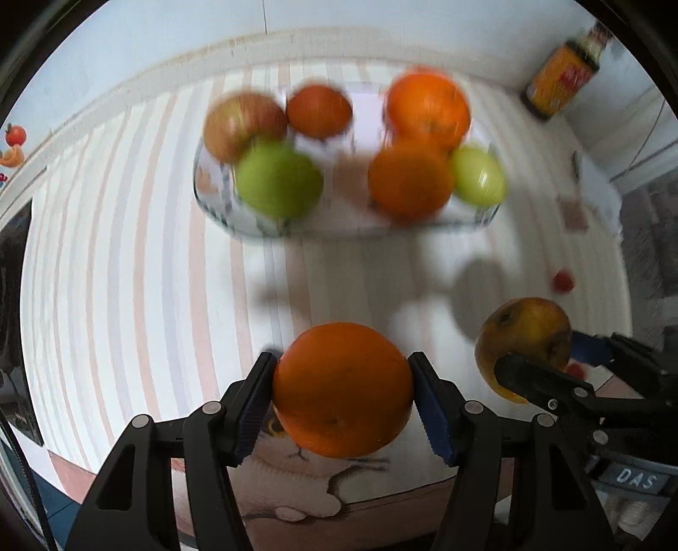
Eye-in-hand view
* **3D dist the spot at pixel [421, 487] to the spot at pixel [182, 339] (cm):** 25.8
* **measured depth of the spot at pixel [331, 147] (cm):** 21.5
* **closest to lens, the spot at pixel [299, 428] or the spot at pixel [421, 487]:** spot at pixel [299, 428]
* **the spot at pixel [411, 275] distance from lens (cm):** 21.3
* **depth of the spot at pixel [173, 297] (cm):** 19.2
